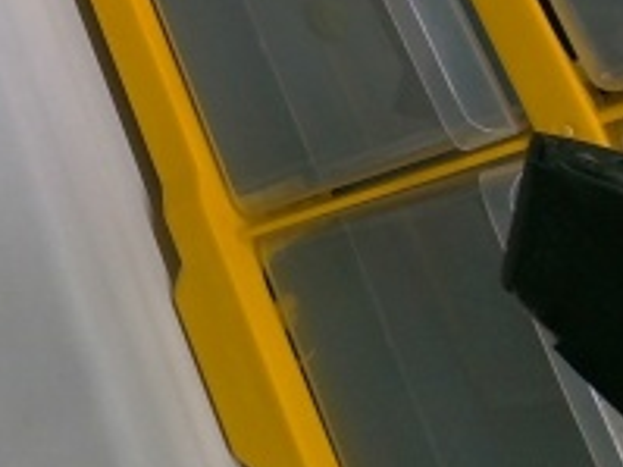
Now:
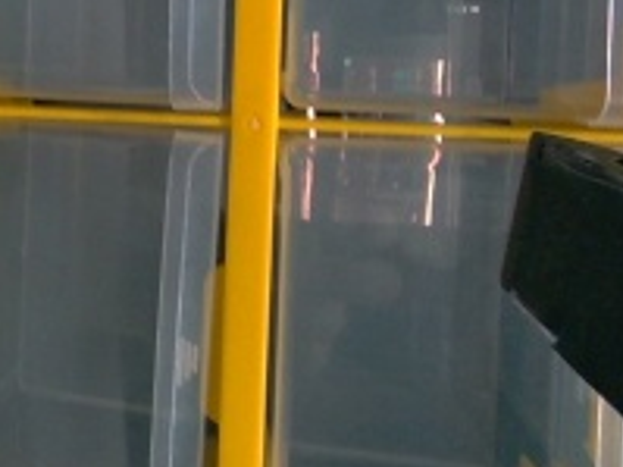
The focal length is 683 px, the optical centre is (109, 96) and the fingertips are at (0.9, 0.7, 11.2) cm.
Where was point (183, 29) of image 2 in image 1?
[434, 68]
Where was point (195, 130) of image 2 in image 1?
[501, 163]
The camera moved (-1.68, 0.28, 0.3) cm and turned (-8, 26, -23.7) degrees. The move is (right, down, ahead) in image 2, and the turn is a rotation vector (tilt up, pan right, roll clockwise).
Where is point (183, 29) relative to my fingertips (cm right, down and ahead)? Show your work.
Same point in image 1: (434, 68)
Lens distortion: small
With the camera's turn undone = (434, 68) rotated by (8, -26, 23.7) degrees = (115, 41)
Shift in x = 115 - 183 = -68 px
Pixels from centre = 115 - 109 = 6 px
Depth = (focal length * move right - pixels from centre * move ahead) / shift = (683 * (-1.68) - 6 * 0.3) / (-68) = (-1147.44 - 1.8) / (-68) = -1149.24 / (-68) = 16.9 cm
Right of the camera = (x - centre x) * depth / focal length = (183 - 109) * 16.9 / 683 = 1.8 cm
Down from the camera = (y - centre y) * depth / focal length = (29 - 96) * 16.9 / 683 = -1.7 cm
Offset = (right, down, depth) - fingertips = (1.8, -1.7, 16.9) - (0.9, 0.7, 11.2) = (0.9, -2.4, 5.7) cm
Between the fingers? no
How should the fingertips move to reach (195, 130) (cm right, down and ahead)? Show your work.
Same point in image 1: (501, 163)
Lens distortion: small
With the camera's turn undone = (501, 163) rotated by (8, -26, 23.7) degrees = (128, 139)
Shift in x = 128 - 195 = -67 px
Pixels from centre = 128 - 109 = 19 px
Depth = (focal length * move right - pixels from centre * move ahead) / shift = (683 * (-1.68) - 19 * 0.3) / (-67) = (-1147.44 - 5.7) / (-67) = -1153.14 / (-67) = 17.2 cm
Right of the camera = (x - centre x) * depth / focal length = (195 - 109) * 17.2 / 683 = 2.2 cm
Down from the camera = (y - centre y) * depth / focal length = (130 - 96) * 17.2 / 683 = 0.9 cm
Offset = (right, down, depth) - fingertips = (2.2, 0.9, 17.2) - (0.9, 0.7, 11.2) = (1.3, 0.2, 6.0) cm
Between the fingers? no
